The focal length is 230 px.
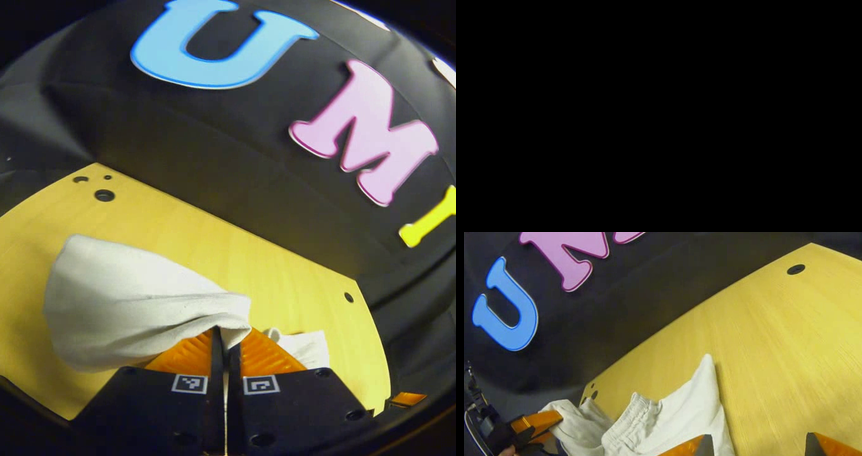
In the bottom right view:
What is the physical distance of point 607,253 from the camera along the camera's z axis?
23.21 inches

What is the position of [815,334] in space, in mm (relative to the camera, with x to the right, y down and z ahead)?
(262, -20, 318)

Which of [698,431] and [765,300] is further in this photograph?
[765,300]

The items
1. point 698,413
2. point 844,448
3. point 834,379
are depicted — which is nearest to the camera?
point 844,448

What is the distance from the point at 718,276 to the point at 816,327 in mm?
423

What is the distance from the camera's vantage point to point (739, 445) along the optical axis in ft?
0.938

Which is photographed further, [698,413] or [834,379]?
[698,413]

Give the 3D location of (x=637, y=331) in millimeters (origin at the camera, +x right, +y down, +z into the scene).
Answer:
(-100, -51, 835)

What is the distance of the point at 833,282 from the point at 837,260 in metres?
0.126

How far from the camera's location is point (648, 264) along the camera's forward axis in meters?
0.636

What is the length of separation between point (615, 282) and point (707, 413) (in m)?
0.534

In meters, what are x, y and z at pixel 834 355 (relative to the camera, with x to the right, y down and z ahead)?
(0.256, 0.022, 0.259)

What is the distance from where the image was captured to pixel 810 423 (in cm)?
22.2

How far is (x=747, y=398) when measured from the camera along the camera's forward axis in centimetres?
33.9

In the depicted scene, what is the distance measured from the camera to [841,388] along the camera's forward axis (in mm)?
217

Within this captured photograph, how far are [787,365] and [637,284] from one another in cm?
53.3

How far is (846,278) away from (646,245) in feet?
1.765

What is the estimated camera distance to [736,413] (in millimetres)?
334

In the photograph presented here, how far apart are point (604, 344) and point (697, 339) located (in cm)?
42.2

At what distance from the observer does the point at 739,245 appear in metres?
0.587

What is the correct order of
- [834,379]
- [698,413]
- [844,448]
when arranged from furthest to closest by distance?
[698,413], [834,379], [844,448]

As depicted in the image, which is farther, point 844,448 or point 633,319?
point 633,319

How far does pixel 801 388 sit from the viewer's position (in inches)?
10.67
